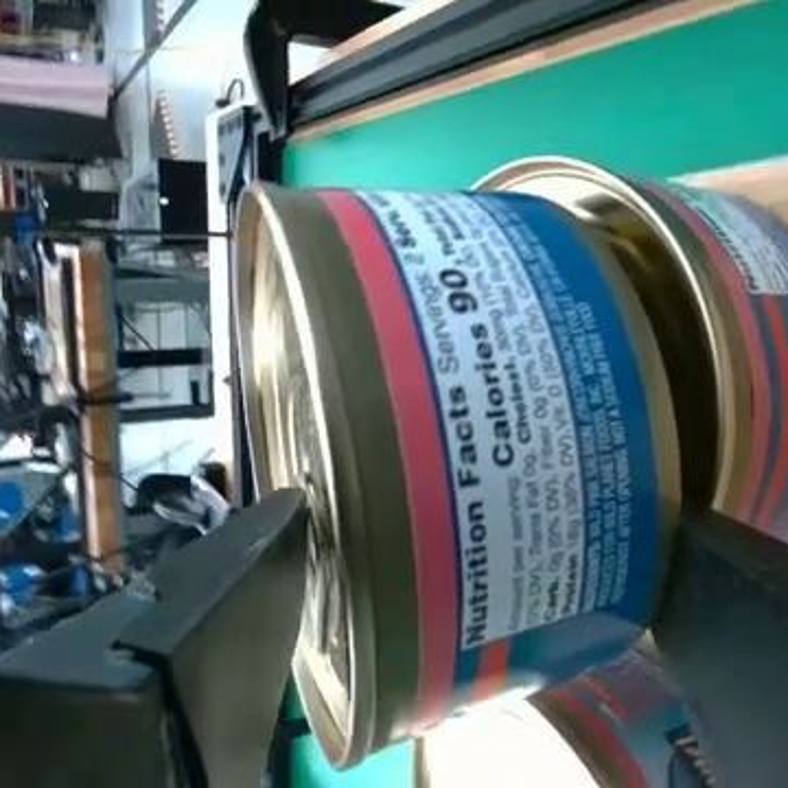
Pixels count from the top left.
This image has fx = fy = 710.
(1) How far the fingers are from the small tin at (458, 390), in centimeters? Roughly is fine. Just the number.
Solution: 3
